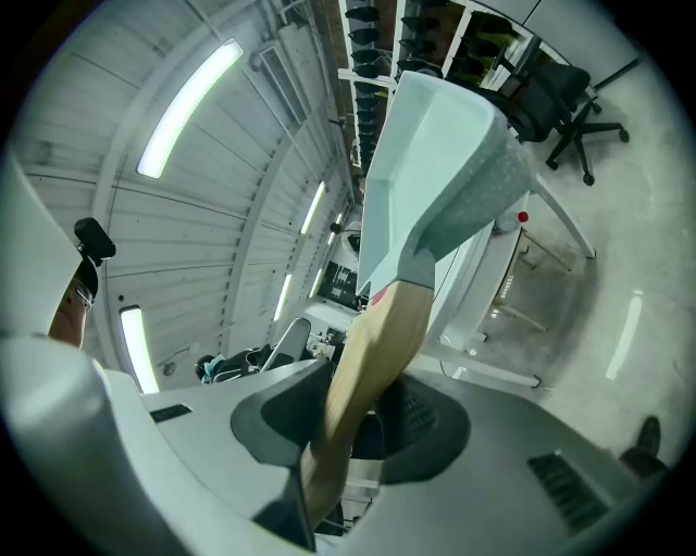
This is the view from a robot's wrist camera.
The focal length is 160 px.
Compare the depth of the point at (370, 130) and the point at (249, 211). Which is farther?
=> The point at (249, 211).
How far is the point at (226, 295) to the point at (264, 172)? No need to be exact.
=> 7 ft.
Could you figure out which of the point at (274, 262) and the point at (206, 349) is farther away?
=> The point at (274, 262).
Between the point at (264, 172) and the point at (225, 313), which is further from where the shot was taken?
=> The point at (225, 313).
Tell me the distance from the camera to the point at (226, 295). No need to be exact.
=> 8 ft.
